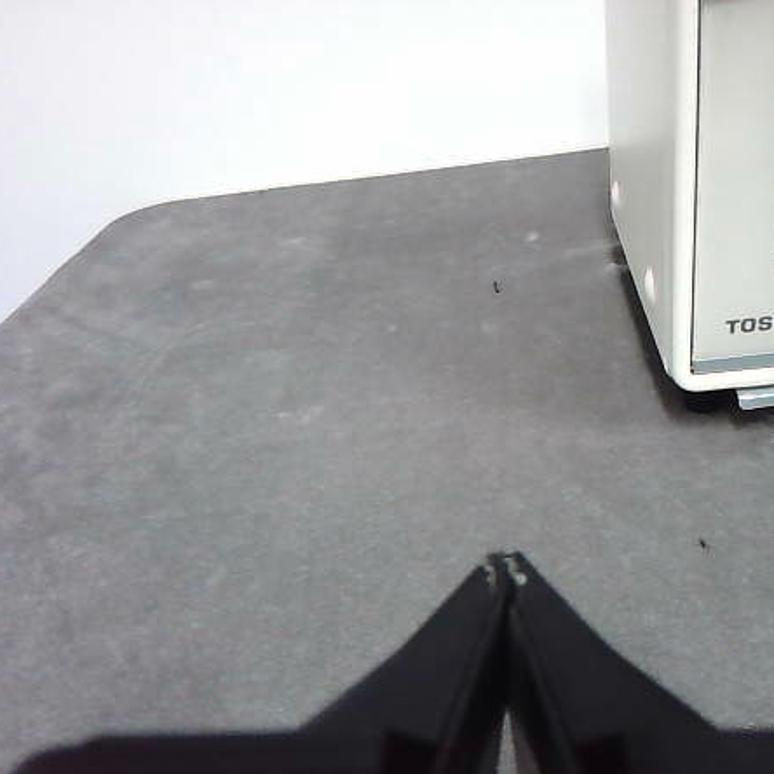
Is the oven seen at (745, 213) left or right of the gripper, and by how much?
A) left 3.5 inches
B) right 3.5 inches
B) right 3.5 inches
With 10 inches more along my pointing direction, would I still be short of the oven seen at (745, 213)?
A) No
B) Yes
A) No
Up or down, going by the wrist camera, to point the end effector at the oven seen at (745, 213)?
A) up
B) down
A) up
